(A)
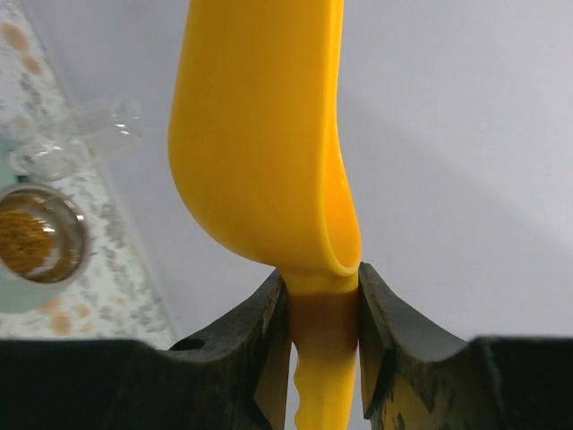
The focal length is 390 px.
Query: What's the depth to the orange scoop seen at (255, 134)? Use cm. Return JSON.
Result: {"estimate_cm": 9.0}
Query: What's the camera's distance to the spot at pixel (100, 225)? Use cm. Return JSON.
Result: {"estimate_cm": 66.1}
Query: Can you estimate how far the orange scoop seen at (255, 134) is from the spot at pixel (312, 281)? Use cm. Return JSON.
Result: {"estimate_cm": 4.4}
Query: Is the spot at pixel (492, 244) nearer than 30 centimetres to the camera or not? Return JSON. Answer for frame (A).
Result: {"estimate": false}
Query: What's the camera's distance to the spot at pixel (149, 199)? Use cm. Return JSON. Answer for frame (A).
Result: {"estimate_cm": 70.5}
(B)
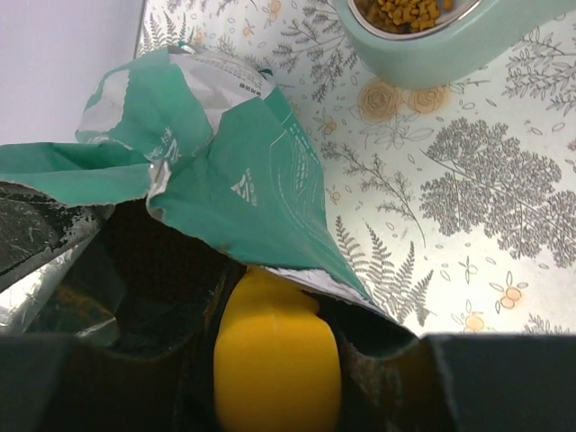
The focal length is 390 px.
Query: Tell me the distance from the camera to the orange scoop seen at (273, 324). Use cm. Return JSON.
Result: {"estimate_cm": 8.4}
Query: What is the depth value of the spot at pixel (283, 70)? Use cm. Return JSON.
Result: {"estimate_cm": 39.9}
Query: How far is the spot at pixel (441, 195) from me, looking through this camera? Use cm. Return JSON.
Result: {"estimate_cm": 31.7}
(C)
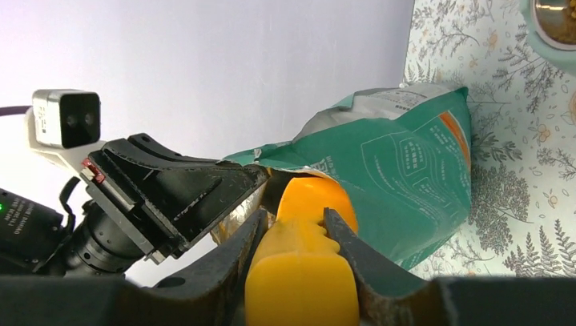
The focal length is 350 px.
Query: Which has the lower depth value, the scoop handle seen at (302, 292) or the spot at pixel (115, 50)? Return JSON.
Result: {"estimate": "scoop handle seen at (302, 292)"}
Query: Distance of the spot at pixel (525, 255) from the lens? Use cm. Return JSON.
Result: {"estimate_cm": 35.3}
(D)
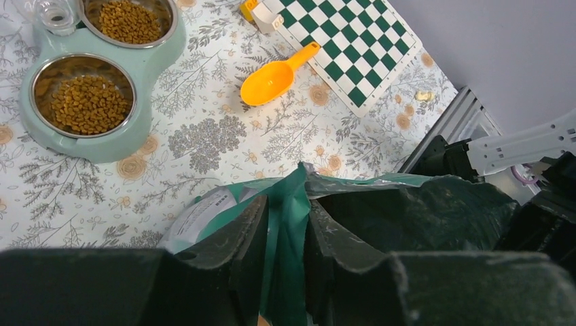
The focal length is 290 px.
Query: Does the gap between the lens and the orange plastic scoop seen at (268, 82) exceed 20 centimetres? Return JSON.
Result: {"estimate": true}
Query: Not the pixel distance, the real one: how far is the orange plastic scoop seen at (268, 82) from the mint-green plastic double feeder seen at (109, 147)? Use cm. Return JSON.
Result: {"estimate_cm": 28.1}
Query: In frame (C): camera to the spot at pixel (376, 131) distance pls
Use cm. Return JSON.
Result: {"estimate_cm": 27.2}
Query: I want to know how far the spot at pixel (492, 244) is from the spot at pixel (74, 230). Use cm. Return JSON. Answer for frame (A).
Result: {"estimate_cm": 58.4}
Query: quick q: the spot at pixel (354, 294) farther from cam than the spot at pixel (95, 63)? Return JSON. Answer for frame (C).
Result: {"estimate": false}
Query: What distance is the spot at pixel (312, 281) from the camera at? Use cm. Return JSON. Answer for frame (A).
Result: {"estimate_cm": 10.9}
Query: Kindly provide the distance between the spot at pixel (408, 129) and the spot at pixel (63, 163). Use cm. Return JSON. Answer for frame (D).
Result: {"estimate_cm": 65.3}
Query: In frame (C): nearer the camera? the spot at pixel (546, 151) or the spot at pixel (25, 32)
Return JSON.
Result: {"estimate": "spot at pixel (546, 151)"}
